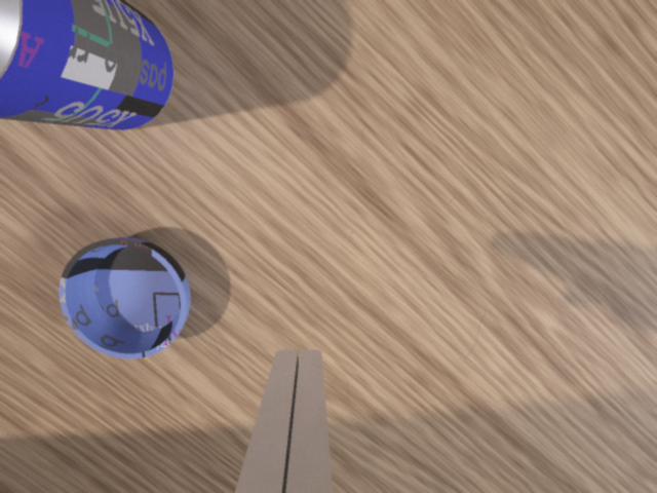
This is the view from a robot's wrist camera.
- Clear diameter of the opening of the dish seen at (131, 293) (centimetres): 7 cm
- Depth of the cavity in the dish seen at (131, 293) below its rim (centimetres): 2 cm
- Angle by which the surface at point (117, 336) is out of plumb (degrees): 19°
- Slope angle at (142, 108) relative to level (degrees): 90°
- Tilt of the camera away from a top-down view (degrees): 13°
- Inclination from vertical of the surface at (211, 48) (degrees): 90°
